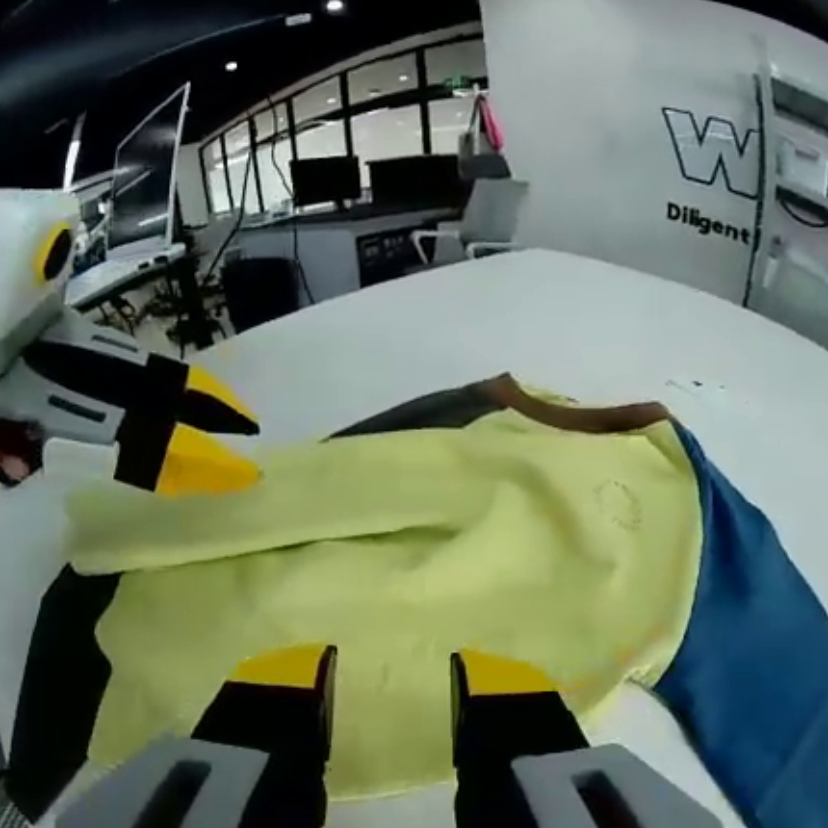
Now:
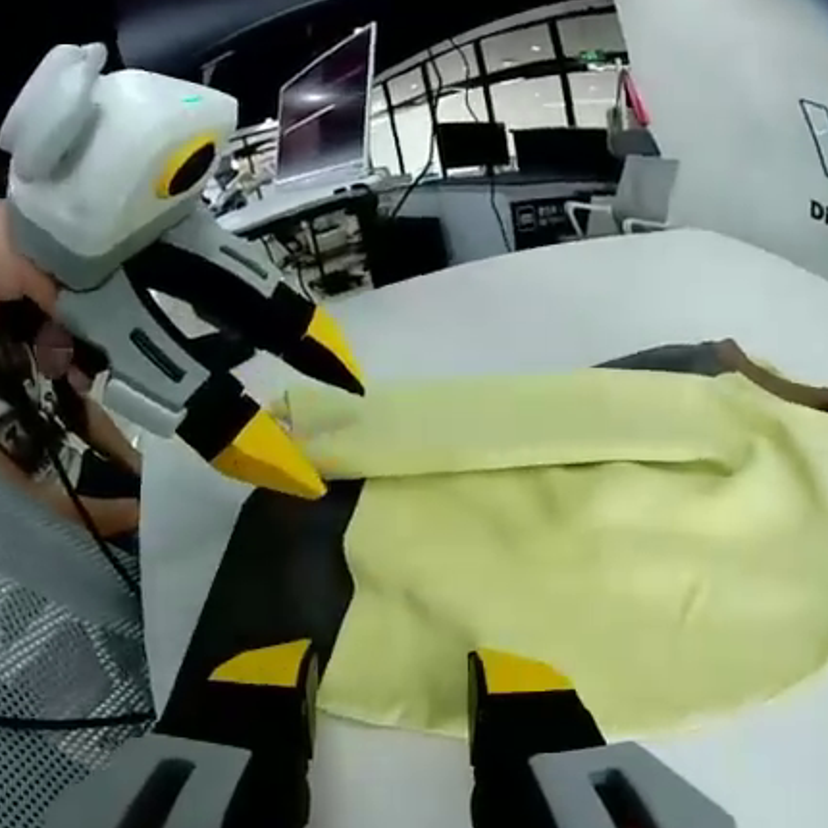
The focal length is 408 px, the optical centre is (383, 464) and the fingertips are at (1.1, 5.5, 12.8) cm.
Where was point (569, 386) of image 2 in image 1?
[302, 461]
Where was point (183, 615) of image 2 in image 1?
[10, 696]
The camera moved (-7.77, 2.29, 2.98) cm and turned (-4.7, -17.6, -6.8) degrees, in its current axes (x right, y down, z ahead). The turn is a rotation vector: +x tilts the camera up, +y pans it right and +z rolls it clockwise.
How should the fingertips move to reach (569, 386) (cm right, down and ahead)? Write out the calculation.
In image 1: (302, 461)
Lens distortion: too large to triangulate
Estimated depth ≈ 21.5 cm
Right of the camera ≈ 10.7 cm
Down from the camera ≈ -4.5 cm
From the fingertips = (right, down, depth) - fingertips = (10.7, -4.5, 21.5) - (1.1, 5.5, 12.8) = (9.6, -10.0, 8.7) cm
Between the fingers? no
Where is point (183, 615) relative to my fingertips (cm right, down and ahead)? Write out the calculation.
In image 1: (10, 696)
Lens distortion: too large to triangulate
Estimated depth ≈ 16.2 cm
Right of the camera ≈ -9.2 cm
Down from the camera ≈ 7.0 cm
From the fingertips = (right, down, depth) - fingertips = (-9.2, 7.0, 16.2) - (1.1, 5.5, 12.8) = (-10.3, 1.5, 3.4) cm
Between the fingers? no
